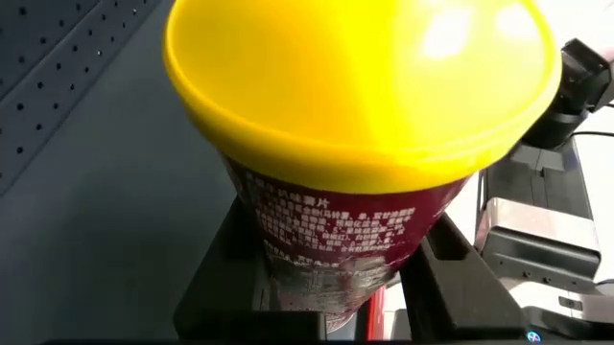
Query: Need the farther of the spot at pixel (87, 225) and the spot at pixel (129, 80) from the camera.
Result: the spot at pixel (129, 80)
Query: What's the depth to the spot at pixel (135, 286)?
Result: 21.9 centimeters
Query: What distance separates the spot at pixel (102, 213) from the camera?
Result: 24.4 centimeters
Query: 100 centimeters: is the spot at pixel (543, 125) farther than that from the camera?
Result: nope
